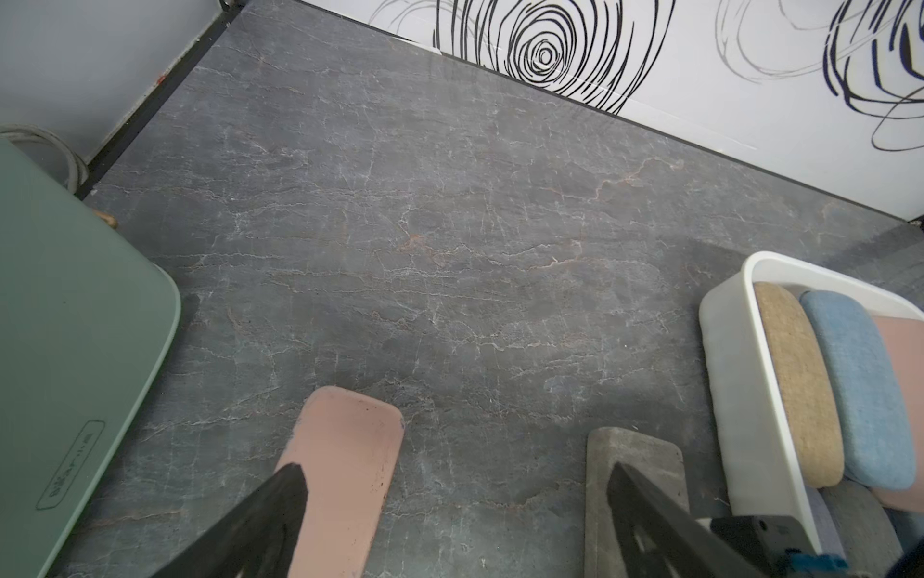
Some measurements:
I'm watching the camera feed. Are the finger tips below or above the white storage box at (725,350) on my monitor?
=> below
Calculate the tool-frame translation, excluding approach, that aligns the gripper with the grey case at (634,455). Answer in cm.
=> right by 13.9 cm, down by 13.6 cm
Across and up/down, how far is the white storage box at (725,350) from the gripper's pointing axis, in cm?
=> right by 25.1 cm, down by 9.4 cm
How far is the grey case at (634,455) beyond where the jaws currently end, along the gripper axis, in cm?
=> roughly 11.2 cm
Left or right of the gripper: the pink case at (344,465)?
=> left
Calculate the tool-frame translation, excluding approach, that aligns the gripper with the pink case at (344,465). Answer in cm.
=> left by 7.2 cm, down by 9.4 cm
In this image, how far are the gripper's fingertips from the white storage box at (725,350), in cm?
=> roughly 32.6 cm
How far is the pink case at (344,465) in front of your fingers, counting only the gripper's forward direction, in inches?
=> roughly 2.9 in
